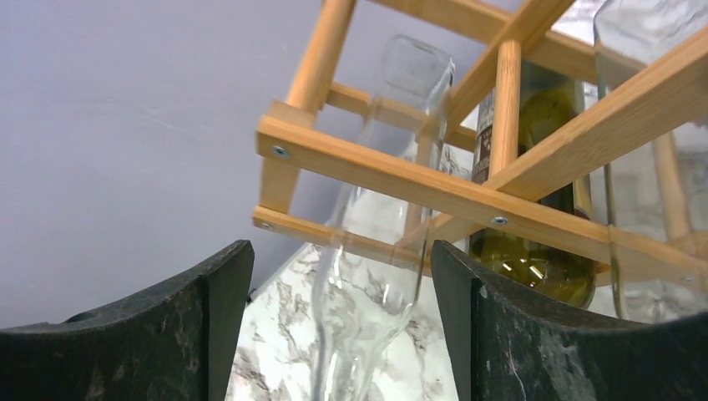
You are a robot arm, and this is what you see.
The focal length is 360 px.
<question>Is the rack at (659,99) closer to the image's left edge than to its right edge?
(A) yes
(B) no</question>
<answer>B</answer>
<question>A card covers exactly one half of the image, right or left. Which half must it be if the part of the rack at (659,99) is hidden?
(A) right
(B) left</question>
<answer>A</answer>
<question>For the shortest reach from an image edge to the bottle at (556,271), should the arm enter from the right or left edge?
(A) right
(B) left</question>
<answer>A</answer>
